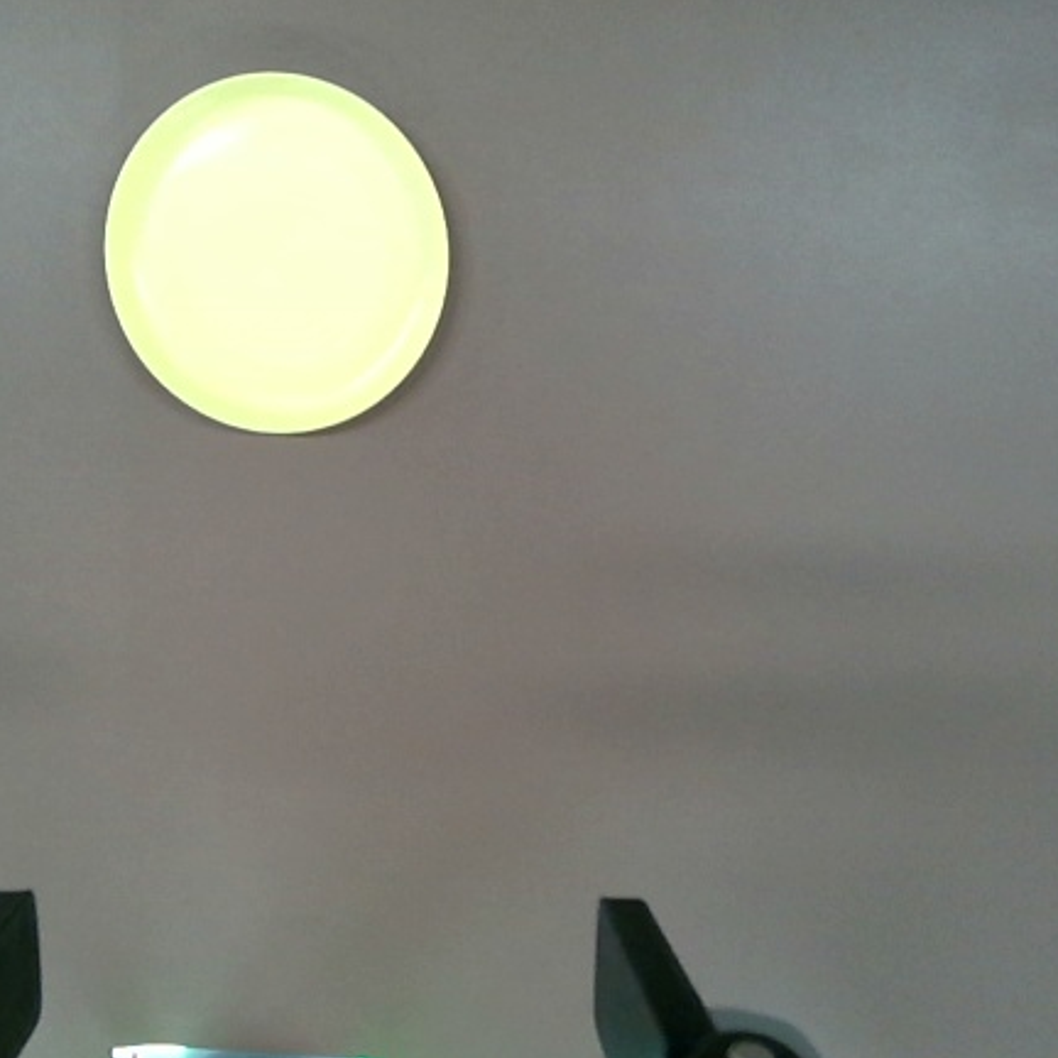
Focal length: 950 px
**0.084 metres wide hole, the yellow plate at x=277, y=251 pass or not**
no

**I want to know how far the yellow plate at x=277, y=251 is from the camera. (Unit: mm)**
approx. 520 millimetres

